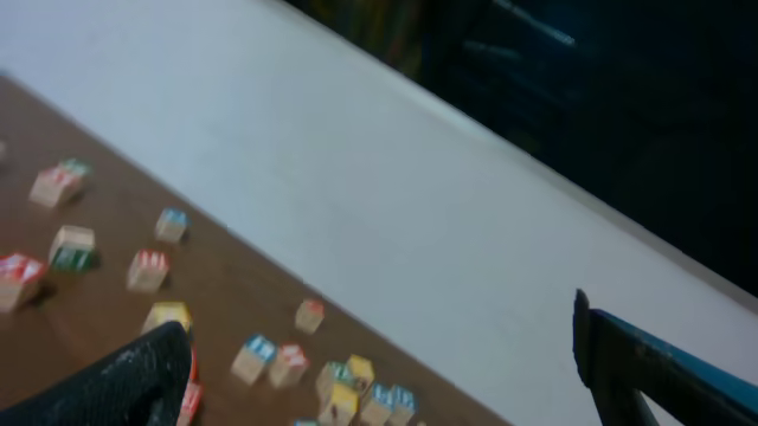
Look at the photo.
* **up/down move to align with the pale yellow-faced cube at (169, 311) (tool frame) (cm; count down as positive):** 17.9
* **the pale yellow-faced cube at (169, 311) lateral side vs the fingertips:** left
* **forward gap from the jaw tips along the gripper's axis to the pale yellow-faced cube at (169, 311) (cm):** 23.2
